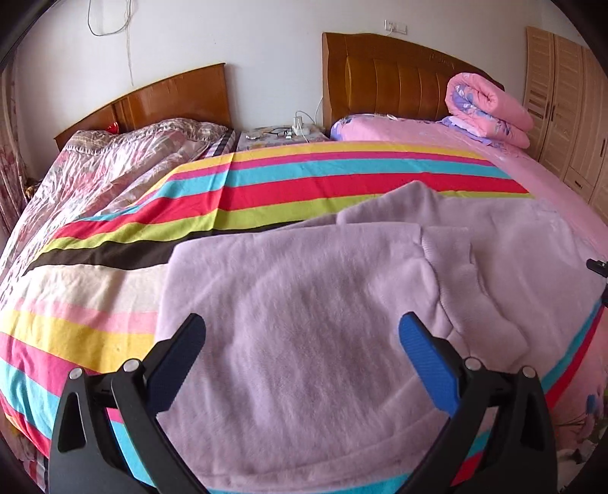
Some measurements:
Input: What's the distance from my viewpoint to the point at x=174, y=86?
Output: About 102.7 centimetres.
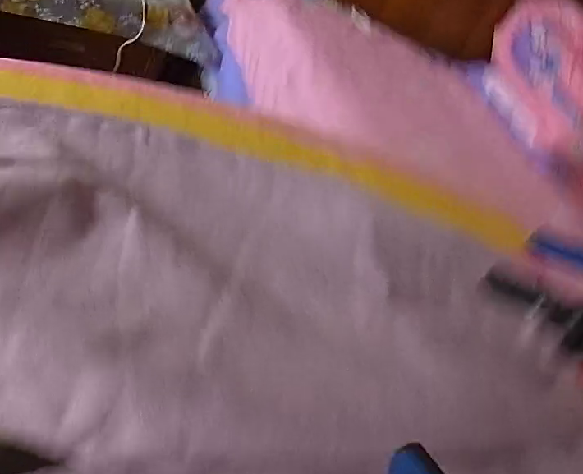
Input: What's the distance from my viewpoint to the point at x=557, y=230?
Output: About 112.4 centimetres.
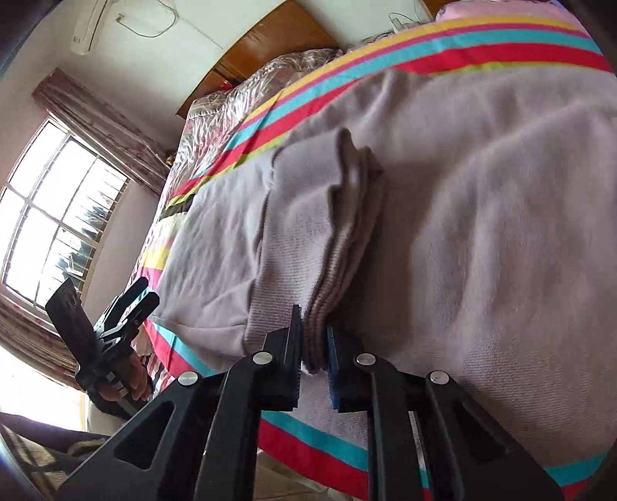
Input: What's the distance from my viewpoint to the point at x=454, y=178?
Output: About 10.8 centimetres.
